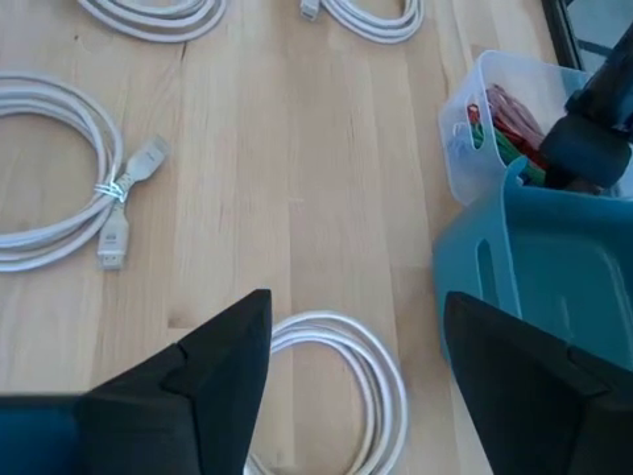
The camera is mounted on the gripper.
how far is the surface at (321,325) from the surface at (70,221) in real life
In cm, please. 19.4 cm
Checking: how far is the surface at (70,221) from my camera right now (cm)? 29.2 cm
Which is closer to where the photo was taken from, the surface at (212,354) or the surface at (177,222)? The surface at (212,354)
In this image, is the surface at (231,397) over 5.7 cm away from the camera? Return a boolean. True
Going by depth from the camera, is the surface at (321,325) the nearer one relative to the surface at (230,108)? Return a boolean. True
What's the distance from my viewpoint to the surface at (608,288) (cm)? 45.3 cm
